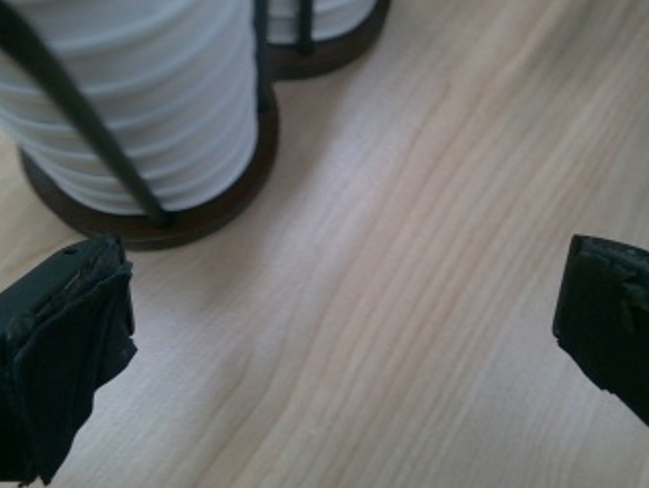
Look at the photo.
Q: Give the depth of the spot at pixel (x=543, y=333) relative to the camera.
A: about 18.3 centimetres
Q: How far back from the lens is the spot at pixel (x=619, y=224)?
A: about 20.5 centimetres
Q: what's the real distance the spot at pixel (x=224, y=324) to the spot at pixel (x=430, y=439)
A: about 8.7 centimetres
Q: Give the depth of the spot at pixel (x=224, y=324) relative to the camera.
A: about 16.9 centimetres
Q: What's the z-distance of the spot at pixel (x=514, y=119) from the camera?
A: about 21.9 centimetres
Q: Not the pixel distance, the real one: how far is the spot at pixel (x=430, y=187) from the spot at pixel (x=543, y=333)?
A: about 7.5 centimetres
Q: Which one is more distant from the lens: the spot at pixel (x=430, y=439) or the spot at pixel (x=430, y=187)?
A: the spot at pixel (x=430, y=187)
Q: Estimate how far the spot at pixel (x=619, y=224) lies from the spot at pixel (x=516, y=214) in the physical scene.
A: about 4.7 centimetres
